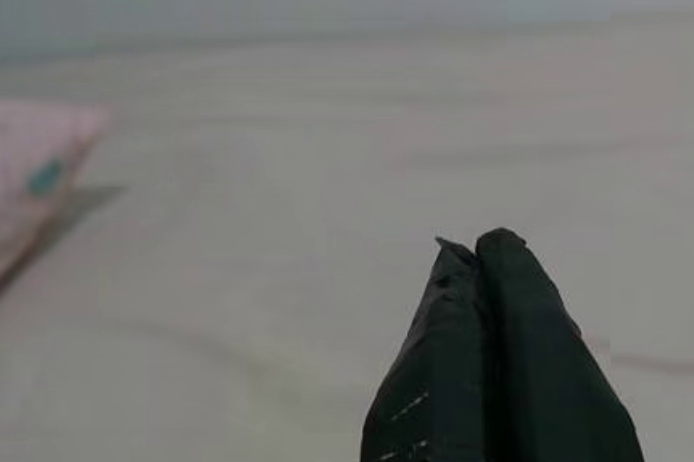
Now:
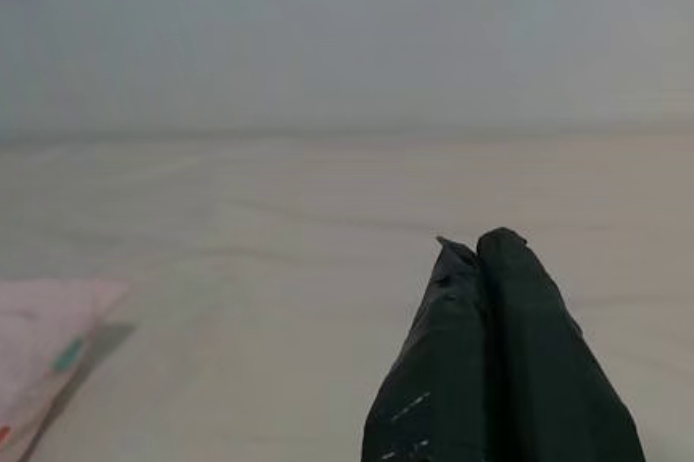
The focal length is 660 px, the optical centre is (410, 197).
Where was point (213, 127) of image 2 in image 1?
[221, 28]
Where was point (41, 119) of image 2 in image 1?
[47, 24]
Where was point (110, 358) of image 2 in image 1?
[97, 207]
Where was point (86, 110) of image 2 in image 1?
[92, 11]
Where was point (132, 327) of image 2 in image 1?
[123, 188]
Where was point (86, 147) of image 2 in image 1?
[92, 51]
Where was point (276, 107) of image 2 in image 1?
[285, 3]
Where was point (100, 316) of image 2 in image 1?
[82, 142]
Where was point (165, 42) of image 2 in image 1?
out of view
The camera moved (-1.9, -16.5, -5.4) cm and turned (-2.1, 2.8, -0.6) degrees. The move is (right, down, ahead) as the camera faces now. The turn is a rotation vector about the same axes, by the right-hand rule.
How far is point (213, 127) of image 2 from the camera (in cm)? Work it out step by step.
Same point in image 1: (221, 28)
Lens distortion: small
Corrected for the turn = (221, 28) rotated by (2.1, -2.8, 0.6) degrees = (185, -3)
Parallax in y = -3 - 127 = -130 px
Pixels from centre = -3 - 197 = -200 px
Depth = (focal length * move down - pixels from centre * move ahead) / parallax = (660 * (-16.5) - (-200) * (-5.4)) / (-130) = (-10890 - 1080) / (-130) = -11970 / (-130) = 92.1 cm
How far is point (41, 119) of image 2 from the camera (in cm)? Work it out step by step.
Same point in image 1: (47, 24)
Lens distortion: small
Corrected for the turn = (47, 24) rotated by (2.1, -2.8, 0.6) degrees = (2, -12)
Parallax in y = -12 - 119 = -131 px
Pixels from centre = -12 - 197 = -209 px
Depth = (focal length * move down - pixels from centre * move ahead) / parallax = (660 * (-16.5) - (-209) * (-5.4)) / (-131) = (-10890 - 1128.6) / (-131) = -12018.6 / (-131) = 91.7 cm
